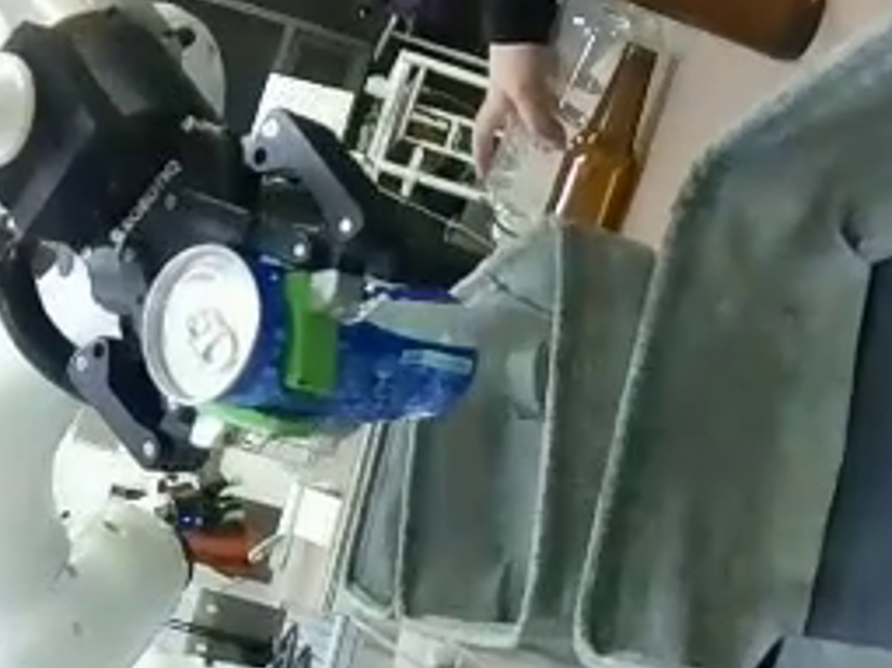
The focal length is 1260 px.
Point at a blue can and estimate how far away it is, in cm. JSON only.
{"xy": [236, 327], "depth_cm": 39.7}
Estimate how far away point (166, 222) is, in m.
0.426
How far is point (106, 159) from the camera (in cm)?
41.5
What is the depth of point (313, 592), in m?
2.634
